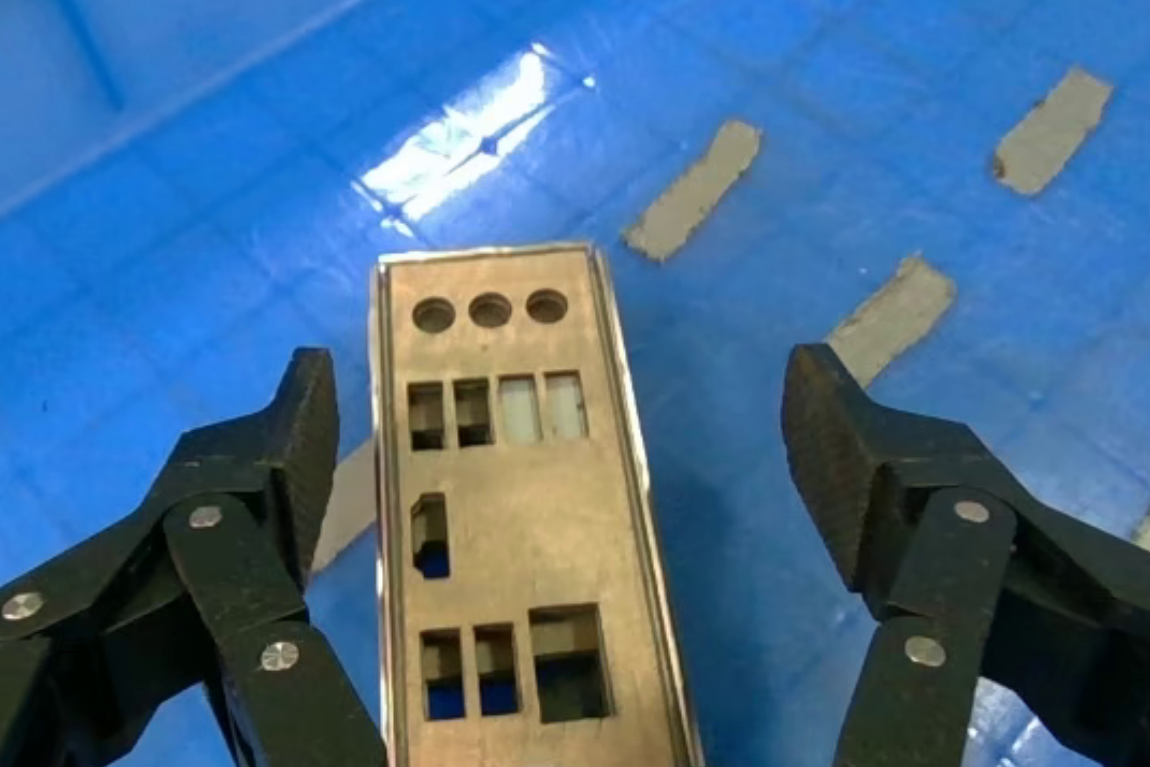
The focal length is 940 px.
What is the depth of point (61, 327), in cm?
19.3
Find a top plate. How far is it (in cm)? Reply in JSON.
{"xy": [508, 523], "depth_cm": 15.3}
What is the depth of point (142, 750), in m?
0.152
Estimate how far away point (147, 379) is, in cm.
18.7
